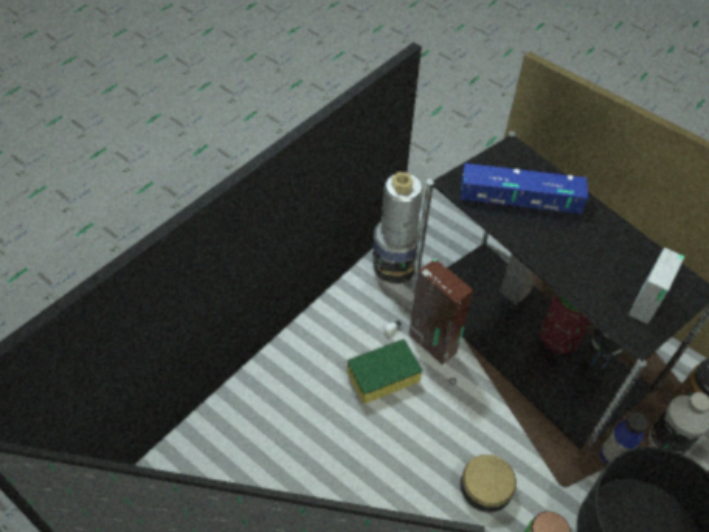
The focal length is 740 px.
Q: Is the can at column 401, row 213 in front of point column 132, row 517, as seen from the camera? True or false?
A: False.
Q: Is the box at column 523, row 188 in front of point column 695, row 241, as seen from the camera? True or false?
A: True.
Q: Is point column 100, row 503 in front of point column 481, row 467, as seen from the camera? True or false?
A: True.
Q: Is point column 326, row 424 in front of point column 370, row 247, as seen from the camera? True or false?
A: True.
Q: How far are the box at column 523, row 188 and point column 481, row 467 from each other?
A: Around 0.44 m.
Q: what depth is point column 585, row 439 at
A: Around 1.22 m.
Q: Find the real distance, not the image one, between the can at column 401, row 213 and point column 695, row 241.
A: Around 0.71 m.
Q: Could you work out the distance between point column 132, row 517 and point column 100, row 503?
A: Around 0.04 m.
